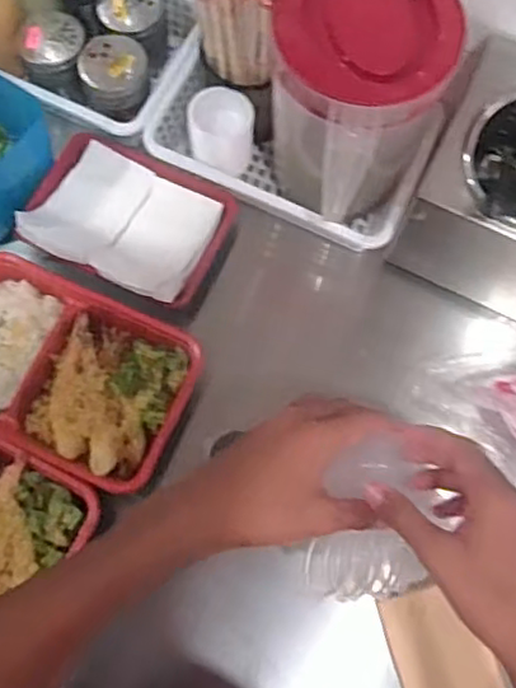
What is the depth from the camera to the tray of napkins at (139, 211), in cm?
67.7
